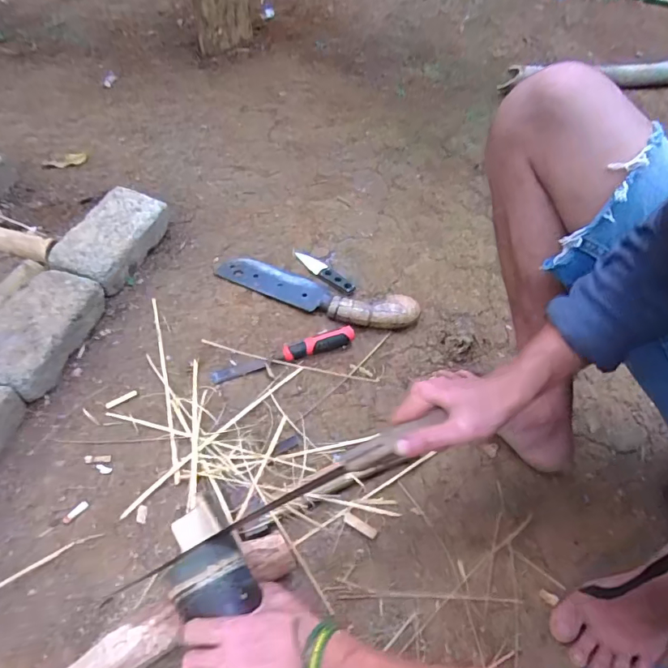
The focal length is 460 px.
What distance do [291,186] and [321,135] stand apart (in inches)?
9.02

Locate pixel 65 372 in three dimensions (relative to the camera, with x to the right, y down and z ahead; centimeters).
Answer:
(-41.6, 6.0, 70.6)

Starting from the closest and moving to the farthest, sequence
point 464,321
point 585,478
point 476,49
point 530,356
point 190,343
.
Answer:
point 530,356 < point 585,478 < point 190,343 < point 464,321 < point 476,49

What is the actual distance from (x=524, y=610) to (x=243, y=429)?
428 millimetres

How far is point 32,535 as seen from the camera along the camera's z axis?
57.1cm

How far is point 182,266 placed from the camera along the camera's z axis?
2.846 ft

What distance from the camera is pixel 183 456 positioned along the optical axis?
63.8 centimetres

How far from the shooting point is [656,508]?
0.645m

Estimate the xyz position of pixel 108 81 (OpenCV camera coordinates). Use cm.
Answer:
(-63.1, -70.6, 127.6)

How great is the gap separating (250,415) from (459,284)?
0.472 m

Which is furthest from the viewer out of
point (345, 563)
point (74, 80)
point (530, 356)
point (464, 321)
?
point (74, 80)

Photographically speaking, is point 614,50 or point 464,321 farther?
point 614,50

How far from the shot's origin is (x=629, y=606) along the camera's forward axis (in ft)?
1.682

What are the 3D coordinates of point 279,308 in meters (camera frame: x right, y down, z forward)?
(-0.098, -0.046, 0.813)

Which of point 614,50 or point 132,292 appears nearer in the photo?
point 132,292

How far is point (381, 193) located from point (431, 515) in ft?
2.352

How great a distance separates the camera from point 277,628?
1.343 feet

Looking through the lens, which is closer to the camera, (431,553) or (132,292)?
(431,553)

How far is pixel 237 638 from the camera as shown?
39.8cm

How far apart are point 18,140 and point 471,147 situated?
1.097 m

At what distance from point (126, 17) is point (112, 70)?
43.5 centimetres

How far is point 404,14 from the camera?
1758mm

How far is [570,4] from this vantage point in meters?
1.811
